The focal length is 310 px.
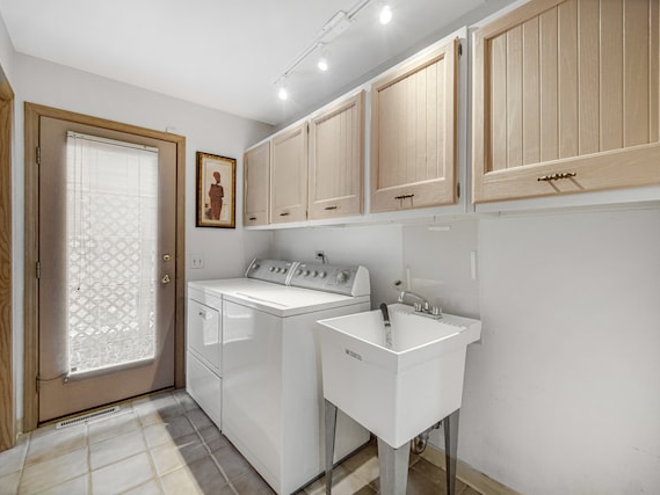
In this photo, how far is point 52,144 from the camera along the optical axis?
80.1 inches

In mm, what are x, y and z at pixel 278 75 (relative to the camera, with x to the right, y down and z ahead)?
(-361, -1222, 2186)

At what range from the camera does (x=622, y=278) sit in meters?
1.14

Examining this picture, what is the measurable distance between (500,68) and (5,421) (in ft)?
10.2

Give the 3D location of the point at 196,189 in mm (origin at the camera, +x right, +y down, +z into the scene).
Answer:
(-1128, -491, 2605)

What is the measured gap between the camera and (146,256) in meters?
2.38

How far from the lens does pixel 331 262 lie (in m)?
2.37

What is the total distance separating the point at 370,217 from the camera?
1591 millimetres

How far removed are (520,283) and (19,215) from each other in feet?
9.40

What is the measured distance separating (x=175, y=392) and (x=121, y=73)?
242 cm

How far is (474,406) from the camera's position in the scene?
1.56 meters

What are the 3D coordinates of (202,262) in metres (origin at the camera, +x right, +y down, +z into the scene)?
(-1.10, 0.13, 2.65)

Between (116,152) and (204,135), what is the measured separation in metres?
0.68

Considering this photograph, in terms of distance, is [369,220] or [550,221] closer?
[550,221]

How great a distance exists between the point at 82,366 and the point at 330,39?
2.68m

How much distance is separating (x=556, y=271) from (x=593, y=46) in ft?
2.67

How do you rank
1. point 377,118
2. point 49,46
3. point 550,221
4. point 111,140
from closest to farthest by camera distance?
point 550,221
point 377,118
point 49,46
point 111,140

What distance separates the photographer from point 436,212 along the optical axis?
4.29 ft

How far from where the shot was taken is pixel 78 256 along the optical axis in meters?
2.11

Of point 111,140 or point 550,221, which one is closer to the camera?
point 550,221

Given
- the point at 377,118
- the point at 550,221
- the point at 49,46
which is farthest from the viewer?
the point at 49,46

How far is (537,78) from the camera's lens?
102 centimetres

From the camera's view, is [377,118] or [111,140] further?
[111,140]
